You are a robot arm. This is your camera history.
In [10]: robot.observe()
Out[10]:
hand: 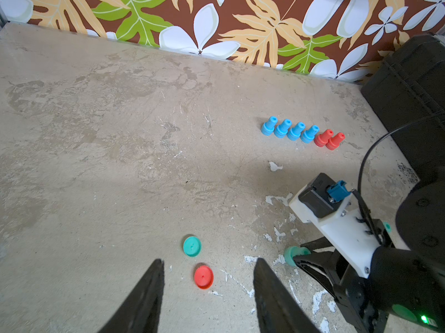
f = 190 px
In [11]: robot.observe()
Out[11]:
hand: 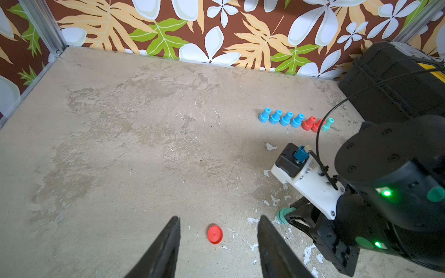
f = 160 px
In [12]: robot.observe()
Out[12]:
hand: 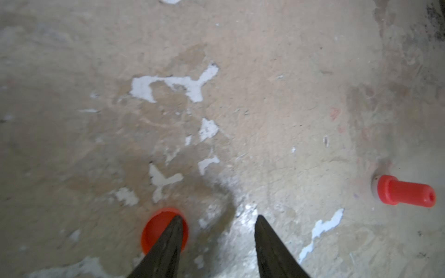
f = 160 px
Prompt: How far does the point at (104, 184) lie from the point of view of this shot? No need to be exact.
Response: The depth is 9cm.

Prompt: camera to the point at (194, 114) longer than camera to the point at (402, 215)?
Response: No

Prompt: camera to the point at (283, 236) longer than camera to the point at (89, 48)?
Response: Yes

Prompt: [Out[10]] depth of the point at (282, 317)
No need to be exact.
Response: Somewhere near 6cm.

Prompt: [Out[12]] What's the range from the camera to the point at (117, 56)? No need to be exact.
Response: 10cm from the camera.

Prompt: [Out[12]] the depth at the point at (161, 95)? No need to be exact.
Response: Depth: 10cm.

